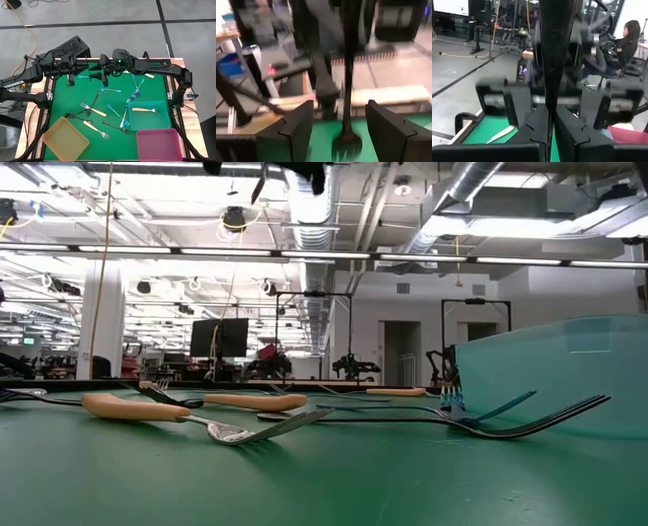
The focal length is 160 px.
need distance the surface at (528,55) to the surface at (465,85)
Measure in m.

1.4 m

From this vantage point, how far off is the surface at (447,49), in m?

4.2 m

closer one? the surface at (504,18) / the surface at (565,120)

the surface at (565,120)

